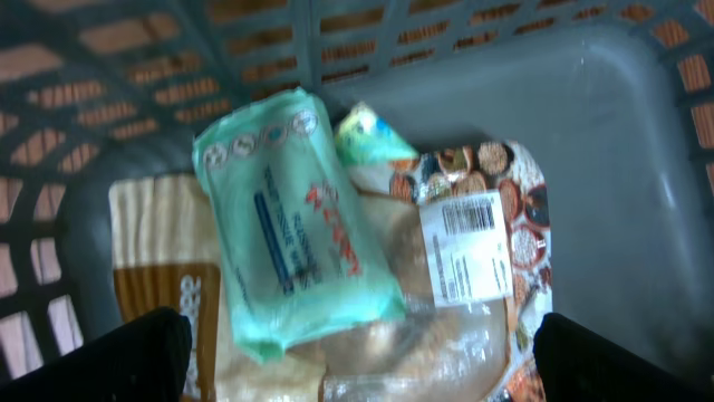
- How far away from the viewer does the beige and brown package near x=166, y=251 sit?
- Around 17.7 cm
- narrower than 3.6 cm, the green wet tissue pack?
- No
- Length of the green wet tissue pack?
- Around 11.6 cm
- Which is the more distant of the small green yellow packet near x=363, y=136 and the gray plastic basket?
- The gray plastic basket
